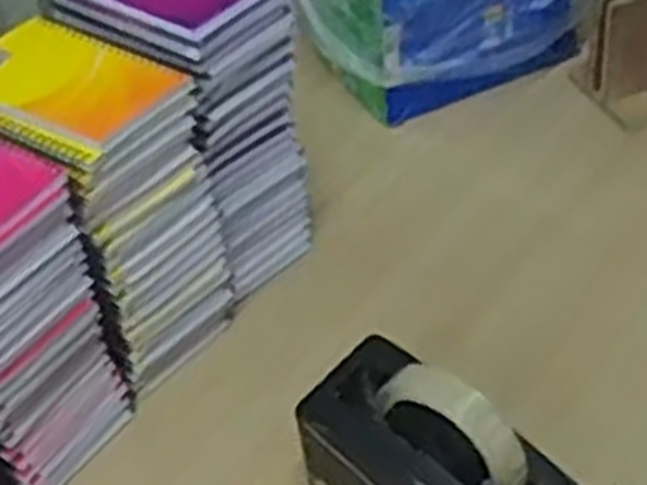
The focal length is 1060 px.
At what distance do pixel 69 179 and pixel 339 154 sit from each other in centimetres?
35.5

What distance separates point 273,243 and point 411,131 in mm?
191

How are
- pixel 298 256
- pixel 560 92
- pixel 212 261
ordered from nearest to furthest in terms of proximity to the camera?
pixel 212 261
pixel 298 256
pixel 560 92

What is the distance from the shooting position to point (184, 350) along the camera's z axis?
2.630 feet

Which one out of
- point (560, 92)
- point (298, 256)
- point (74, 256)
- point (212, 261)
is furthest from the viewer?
point (560, 92)

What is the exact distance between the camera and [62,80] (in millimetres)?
652

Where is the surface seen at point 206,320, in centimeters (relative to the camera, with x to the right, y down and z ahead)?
(-8.7, 5.8, 80.0)

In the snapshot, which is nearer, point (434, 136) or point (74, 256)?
point (74, 256)

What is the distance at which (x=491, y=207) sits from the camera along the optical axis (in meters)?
0.879

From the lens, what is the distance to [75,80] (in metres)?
0.652

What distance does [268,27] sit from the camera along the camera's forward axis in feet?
2.341

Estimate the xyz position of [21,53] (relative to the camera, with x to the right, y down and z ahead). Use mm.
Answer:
(-189, -119, 679)

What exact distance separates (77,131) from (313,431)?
0.225 metres

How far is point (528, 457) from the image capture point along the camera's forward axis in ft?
2.002

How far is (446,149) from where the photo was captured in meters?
0.918

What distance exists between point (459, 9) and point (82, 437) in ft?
1.563

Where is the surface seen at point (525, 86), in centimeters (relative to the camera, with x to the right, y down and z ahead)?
(19.7, -15.2, 101.4)

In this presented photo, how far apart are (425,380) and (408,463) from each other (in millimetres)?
54

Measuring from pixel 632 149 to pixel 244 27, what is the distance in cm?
41.4

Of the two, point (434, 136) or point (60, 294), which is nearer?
point (60, 294)

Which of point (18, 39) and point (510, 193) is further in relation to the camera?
point (510, 193)

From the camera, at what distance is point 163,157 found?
2.194ft

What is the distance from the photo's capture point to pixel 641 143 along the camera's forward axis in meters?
0.946
